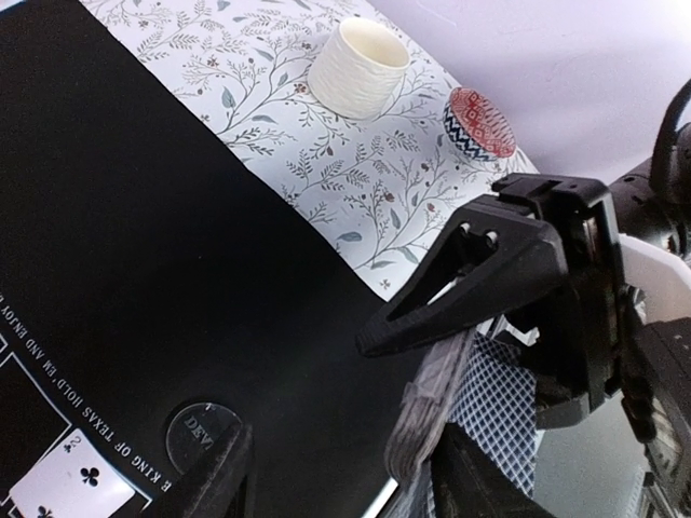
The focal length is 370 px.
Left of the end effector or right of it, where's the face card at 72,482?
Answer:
left
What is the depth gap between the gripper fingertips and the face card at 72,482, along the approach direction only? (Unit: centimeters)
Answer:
about 2.5 cm
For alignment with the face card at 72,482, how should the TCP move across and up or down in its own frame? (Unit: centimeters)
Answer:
18.6 cm to the left, 12.9 cm down
